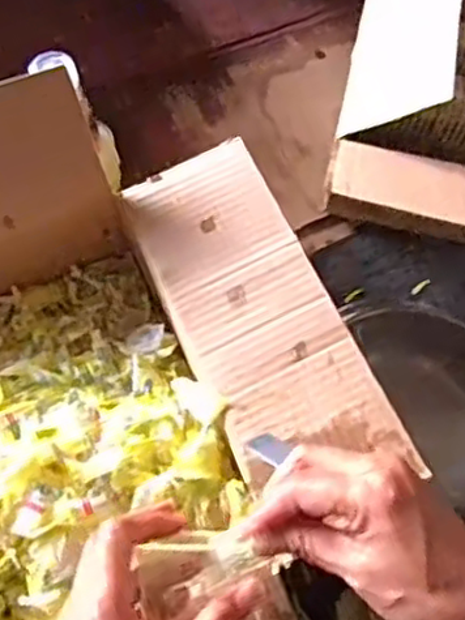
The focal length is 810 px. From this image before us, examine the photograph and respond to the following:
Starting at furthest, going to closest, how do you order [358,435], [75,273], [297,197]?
[297,197]
[75,273]
[358,435]

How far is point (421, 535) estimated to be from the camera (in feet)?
1.289

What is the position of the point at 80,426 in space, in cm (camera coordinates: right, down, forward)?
(-11.6, 8.8, 64.7)

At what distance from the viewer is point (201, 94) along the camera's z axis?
940mm

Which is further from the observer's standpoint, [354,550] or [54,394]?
[54,394]

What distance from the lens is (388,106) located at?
72.1 cm

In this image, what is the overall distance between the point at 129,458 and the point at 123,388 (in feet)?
0.243

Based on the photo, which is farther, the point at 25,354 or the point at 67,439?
the point at 25,354

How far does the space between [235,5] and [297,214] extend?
31.2cm

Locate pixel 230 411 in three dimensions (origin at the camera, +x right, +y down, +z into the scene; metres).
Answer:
(-0.001, 0.076, 0.626)

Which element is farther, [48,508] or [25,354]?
[25,354]

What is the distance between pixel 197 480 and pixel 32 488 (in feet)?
0.396

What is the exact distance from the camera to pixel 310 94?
927 millimetres

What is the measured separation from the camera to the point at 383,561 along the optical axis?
0.397 metres

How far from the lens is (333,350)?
63.1 centimetres

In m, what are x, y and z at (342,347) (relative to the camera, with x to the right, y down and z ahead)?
(0.085, 0.028, 0.630)

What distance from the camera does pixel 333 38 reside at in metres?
0.954

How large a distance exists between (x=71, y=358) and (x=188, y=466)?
0.148 m

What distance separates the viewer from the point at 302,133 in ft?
2.938

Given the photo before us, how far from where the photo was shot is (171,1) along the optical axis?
3.229 feet

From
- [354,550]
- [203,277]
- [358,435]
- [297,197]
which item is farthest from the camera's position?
[297,197]

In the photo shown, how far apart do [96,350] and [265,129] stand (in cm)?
34.7

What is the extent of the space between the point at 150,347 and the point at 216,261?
9.2 centimetres
